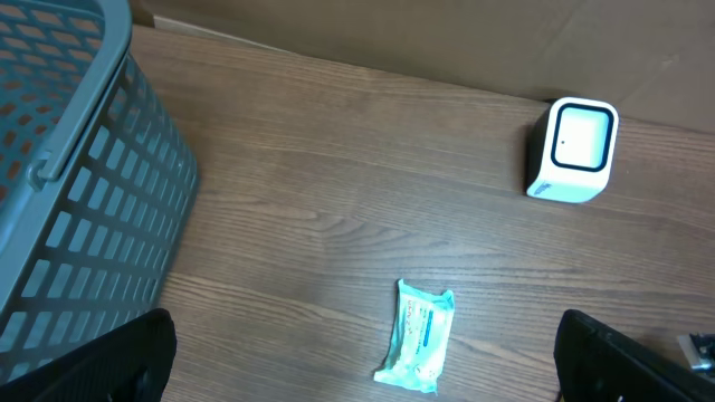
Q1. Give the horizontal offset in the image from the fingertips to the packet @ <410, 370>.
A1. right by 6.1 cm

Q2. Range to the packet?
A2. 43.0 cm

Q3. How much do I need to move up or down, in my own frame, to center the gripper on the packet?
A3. down by 29.6 cm

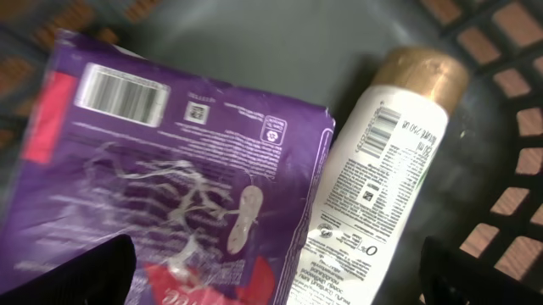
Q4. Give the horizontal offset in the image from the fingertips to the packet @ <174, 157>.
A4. left by 3.9 cm

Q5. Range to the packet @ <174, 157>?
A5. 11.2 cm

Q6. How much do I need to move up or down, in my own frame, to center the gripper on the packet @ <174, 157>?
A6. up by 2.1 cm

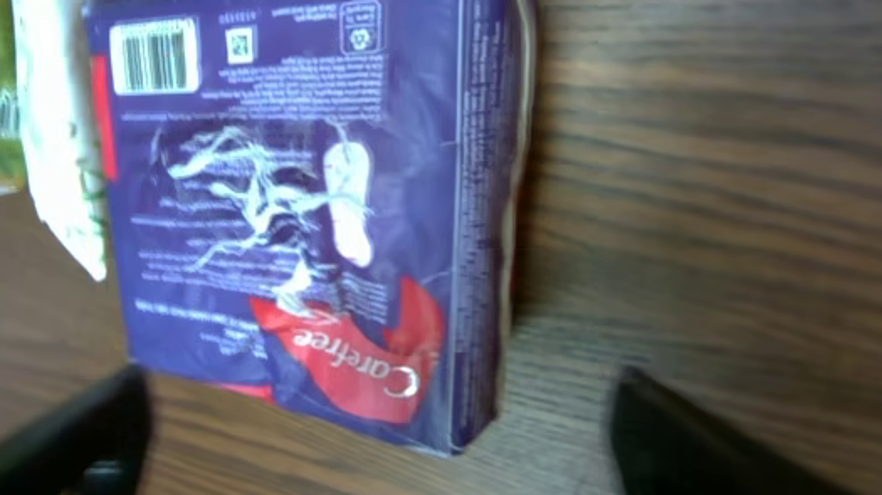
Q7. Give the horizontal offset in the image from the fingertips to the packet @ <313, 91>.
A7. left by 1.6 cm

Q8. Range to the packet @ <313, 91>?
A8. 13.2 cm

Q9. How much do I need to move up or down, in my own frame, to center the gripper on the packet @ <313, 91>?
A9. up by 3.9 cm

